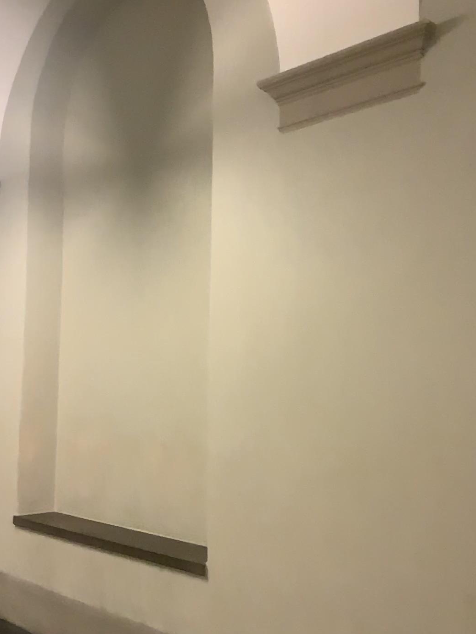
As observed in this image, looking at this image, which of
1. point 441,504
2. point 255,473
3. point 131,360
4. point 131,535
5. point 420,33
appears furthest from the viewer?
point 131,360

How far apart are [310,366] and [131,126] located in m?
2.30

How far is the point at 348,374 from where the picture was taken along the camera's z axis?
3139 mm

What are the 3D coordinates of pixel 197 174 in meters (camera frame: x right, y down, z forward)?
(-0.25, -0.86, 4.37)

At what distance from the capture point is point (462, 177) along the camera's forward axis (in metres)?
2.82

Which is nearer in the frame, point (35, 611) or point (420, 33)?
point (420, 33)

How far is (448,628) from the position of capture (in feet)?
9.00

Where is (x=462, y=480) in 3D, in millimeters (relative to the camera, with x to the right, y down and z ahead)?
(841, 614, 2741)

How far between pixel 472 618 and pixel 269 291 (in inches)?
63.8

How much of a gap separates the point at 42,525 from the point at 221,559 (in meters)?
1.62

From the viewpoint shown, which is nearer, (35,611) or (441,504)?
(441,504)

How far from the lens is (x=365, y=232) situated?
3123mm

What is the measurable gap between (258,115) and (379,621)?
237 cm

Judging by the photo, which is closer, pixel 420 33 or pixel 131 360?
pixel 420 33

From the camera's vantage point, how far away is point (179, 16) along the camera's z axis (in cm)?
447

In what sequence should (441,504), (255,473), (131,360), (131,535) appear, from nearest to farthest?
(441,504)
(255,473)
(131,535)
(131,360)

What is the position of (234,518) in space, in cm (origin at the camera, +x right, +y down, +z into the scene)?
(-2, 98, 356)

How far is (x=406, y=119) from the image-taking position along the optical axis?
3.01 m

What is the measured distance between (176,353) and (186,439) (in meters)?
0.51

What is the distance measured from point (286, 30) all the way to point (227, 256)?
3.71 feet

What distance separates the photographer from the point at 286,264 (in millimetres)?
3414

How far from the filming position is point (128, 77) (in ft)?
15.8

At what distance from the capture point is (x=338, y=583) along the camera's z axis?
10.2ft
